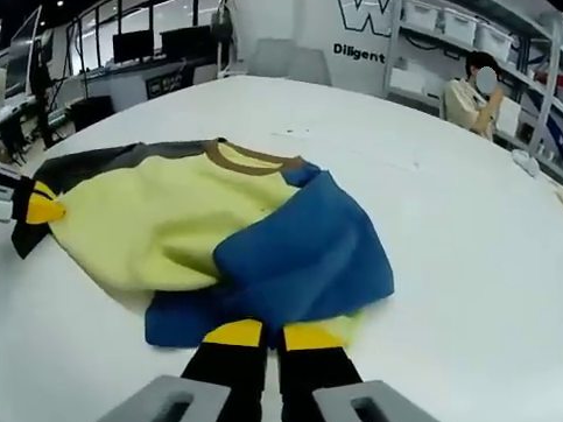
(1) Point column 445, row 175 is how far from the camera?
A. 12.8 cm B. 18.2 cm C. 36.3 cm D. 25.7 cm
Solution: C
(2) Let me know the depth of point column 246, row 336.
A. 1.3 cm B. 9.0 cm C. 4.7 cm D. 2.5 cm
Solution: B
(3) What is the depth value of point column 361, row 83?
A. 216.7 cm B. 132.6 cm
Solution: A
(4) Given 300 cm, is point column 291, row 63 nearer the camera than that?
A. No B. Yes
Solution: B
(5) Kindly provide the distance between point column 445, row 175 and point column 255, row 133.
A. 34.6 cm B. 50.9 cm
Solution: A
(6) Which is nearer to the camera, would you say: point column 232, row 268 or point column 255, row 133?
A. point column 232, row 268 B. point column 255, row 133
Solution: A
(7) distance point column 202, row 248 and point column 291, row 63
A. 321.3 cm B. 200.5 cm
Solution: B
(8) Tell me the distance between the camera and point column 202, row 248.
A. 49.4 cm B. 23.4 cm C. 34.0 cm D. 16.1 cm
Solution: D
